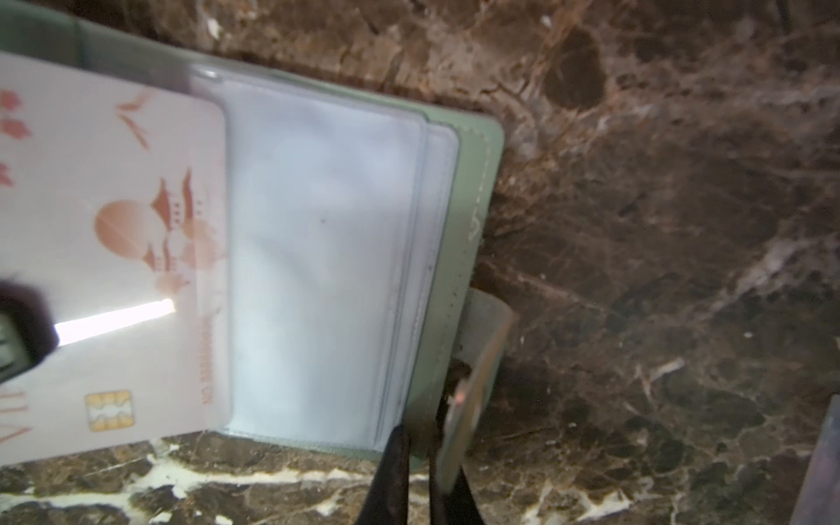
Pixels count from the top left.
If I widen the canvas only on the side where the pale credit card at (114,228) lies relative to the gripper, do I extend the left or right edge? Answer: Left
Which side of the gripper, left or right, faces away from the pale credit card at (114,228) in the camera image? Answer: Right
